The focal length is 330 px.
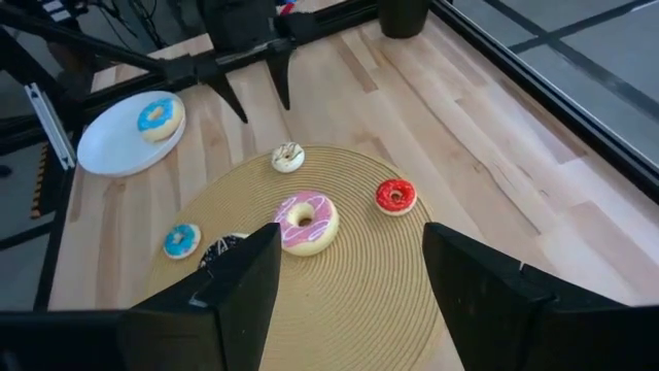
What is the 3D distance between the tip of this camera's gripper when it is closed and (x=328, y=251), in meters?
0.297

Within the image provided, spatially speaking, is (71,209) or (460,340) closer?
(460,340)

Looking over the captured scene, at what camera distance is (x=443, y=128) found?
48.0 cm

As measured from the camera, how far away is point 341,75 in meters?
0.593

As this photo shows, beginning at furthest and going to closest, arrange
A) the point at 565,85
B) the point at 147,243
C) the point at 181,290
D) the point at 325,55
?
the point at 565,85 > the point at 325,55 > the point at 147,243 > the point at 181,290

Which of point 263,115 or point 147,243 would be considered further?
point 263,115

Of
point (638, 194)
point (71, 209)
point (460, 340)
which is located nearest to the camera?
point (460, 340)

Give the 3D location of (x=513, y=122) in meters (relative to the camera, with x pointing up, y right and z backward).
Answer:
(0.085, 0.256, -0.462)

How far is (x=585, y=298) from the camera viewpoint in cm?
6.3

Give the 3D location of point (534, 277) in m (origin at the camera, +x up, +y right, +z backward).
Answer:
(-0.020, 0.044, -0.071)

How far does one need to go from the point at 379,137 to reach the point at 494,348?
1.422 feet

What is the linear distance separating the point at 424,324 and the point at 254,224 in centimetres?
23.7

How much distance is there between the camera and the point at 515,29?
1915mm

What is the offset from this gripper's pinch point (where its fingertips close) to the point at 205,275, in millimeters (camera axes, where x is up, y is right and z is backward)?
(-1, -36, 38)

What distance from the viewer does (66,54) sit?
60.3 cm

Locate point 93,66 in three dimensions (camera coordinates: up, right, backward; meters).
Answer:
(0.253, -0.507, -0.717)

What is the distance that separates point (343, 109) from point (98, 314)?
1.719 feet

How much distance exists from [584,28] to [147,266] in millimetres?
2345

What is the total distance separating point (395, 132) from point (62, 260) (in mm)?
509

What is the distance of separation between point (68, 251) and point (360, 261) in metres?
0.419

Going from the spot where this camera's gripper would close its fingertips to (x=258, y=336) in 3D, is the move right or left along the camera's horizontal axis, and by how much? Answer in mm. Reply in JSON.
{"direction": "left", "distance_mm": 27}

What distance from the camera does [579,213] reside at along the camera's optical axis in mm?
372

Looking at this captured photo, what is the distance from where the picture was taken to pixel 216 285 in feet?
0.216

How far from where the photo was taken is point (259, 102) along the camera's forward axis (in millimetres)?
591

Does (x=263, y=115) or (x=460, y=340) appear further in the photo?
(x=263, y=115)

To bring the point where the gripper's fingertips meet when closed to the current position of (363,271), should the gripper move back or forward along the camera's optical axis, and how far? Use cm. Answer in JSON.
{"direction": "forward", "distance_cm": 26.8}

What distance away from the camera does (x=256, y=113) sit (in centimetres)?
57.5
